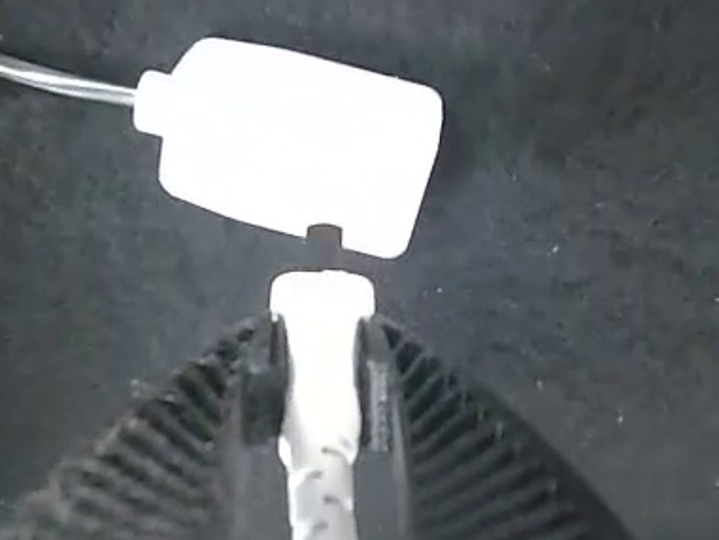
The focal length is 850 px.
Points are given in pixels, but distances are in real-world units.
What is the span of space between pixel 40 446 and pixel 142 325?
2.11 inches

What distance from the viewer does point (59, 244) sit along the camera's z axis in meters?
0.189

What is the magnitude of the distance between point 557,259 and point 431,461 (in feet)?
0.306

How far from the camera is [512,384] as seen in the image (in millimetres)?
207

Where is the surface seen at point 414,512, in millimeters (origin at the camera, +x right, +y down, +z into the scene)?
(6, 26, 94)

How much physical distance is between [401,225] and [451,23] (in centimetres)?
3.8

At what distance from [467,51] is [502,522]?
0.095 metres

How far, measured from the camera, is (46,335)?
0.205 m

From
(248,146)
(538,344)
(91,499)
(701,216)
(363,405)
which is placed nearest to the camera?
(91,499)

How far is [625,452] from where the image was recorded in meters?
0.218

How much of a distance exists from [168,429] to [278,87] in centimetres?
7.2

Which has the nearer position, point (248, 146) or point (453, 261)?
point (248, 146)

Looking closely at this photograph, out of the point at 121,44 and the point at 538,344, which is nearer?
the point at 121,44

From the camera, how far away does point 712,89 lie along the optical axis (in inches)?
6.29

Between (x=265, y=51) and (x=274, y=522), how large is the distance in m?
0.137

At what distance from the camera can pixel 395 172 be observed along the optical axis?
15.4cm

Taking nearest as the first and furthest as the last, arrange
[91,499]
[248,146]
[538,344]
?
1. [91,499]
2. [248,146]
3. [538,344]

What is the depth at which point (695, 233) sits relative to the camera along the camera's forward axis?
17.8 cm

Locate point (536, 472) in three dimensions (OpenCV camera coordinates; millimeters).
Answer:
(20, 23, 97)

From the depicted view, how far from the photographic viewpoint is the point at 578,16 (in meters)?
0.153

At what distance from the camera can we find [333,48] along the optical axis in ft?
0.523

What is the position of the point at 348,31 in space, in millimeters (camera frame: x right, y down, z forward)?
(-2, -44, 157)

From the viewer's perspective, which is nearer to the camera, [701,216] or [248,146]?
[248,146]
